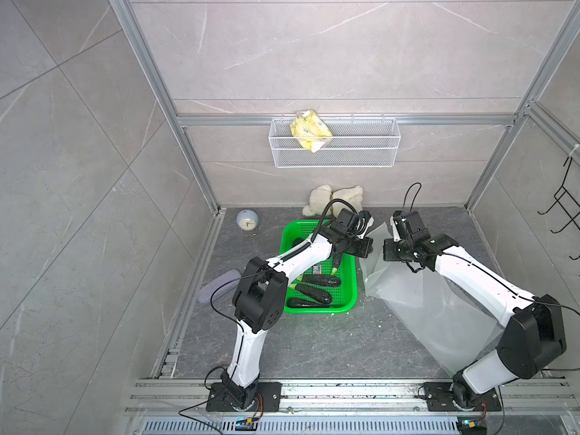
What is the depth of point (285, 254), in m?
0.58
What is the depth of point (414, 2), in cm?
70.4
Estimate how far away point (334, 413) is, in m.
0.73
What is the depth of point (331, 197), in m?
1.14
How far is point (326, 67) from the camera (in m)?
0.82
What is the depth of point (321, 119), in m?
0.91
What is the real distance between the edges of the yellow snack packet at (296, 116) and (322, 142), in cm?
12.2
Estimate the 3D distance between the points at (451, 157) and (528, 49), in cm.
38.5
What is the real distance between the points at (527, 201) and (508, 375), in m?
0.67
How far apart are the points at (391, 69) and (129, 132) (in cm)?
78.6
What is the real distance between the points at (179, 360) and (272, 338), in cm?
28.3
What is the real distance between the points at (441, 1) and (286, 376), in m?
1.12
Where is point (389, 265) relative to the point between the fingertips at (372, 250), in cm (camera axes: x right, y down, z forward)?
3.9, 4.2, -8.0
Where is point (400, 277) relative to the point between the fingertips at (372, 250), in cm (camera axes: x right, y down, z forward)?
11.0, 10.6, 5.5
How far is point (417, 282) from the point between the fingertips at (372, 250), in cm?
21.6
